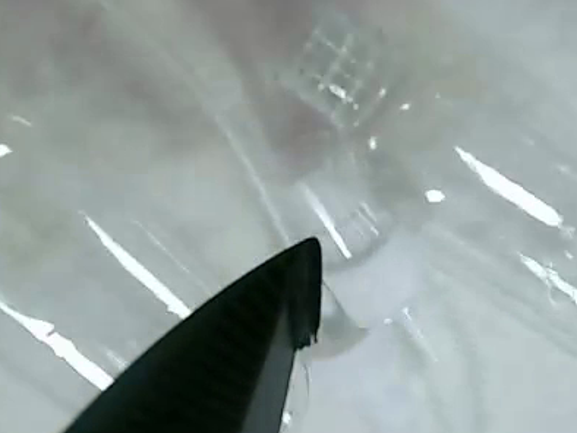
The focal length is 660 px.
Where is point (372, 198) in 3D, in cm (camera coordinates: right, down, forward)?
(2.1, -0.5, 16.2)

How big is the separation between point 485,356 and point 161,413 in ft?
0.37

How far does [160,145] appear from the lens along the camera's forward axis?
156 mm

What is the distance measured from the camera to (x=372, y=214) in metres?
0.16

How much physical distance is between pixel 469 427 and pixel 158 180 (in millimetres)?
114

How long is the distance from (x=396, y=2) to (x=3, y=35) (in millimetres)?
83

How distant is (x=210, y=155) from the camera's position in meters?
0.16

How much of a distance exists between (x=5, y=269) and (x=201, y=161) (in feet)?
0.18

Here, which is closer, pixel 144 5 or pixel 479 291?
pixel 144 5

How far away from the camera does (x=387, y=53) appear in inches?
5.81

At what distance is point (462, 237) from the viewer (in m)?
0.17

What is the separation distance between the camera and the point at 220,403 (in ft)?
0.32

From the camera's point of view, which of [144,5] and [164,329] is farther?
[164,329]

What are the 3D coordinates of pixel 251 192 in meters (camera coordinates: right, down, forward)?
(-0.009, -0.006, 0.161)

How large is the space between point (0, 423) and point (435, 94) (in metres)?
0.14

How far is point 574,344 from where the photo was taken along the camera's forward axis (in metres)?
0.18

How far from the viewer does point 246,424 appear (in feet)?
0.31

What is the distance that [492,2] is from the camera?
143mm

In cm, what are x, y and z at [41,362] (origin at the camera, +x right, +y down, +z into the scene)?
(-6.2, 3.7, 17.9)

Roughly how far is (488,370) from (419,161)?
67mm
